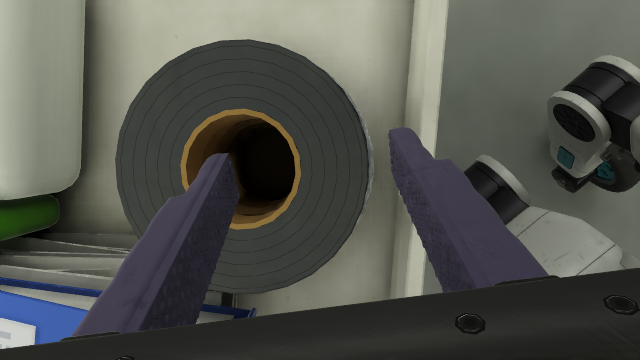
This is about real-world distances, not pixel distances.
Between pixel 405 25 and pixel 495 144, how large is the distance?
85.2 cm

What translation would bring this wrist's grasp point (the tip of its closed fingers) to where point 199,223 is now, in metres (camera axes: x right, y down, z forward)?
(-0.038, 0.023, -0.060)

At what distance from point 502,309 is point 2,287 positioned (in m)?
0.370

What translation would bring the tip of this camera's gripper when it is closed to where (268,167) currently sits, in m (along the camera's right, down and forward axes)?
(-0.045, -0.004, 0.196)

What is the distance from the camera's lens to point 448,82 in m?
1.138

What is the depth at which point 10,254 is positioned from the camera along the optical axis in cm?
34.8

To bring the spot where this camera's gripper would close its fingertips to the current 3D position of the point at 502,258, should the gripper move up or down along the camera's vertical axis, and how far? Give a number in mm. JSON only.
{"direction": "down", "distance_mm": 26}

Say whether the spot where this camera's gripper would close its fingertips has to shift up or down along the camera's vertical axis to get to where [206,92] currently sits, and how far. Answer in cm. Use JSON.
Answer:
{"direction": "up", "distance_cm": 4.1}

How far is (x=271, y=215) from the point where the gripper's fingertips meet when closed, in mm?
50

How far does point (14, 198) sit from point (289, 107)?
24.6 centimetres

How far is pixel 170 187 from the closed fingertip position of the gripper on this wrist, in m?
0.089

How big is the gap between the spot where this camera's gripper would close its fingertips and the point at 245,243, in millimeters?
69

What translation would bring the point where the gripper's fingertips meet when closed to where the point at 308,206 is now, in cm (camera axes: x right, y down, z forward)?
(-0.3, 2.3, 3.4)

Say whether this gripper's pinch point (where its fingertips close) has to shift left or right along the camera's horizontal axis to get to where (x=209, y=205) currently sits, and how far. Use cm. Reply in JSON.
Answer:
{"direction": "left", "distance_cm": 3.7}

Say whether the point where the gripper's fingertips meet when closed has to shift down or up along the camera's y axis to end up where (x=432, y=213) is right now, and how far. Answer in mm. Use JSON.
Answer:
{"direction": "down", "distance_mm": 18}

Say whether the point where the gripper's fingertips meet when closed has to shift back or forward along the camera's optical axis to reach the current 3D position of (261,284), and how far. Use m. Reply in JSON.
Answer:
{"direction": "forward", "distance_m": 0.038}

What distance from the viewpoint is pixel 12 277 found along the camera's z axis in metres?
0.329

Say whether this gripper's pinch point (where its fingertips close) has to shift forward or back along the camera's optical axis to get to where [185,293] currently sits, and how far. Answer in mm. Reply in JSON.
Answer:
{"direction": "back", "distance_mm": 82}

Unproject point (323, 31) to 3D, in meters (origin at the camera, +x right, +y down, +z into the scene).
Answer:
(0.003, -0.136, 0.393)

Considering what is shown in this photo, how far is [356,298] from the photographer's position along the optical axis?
1.349 feet
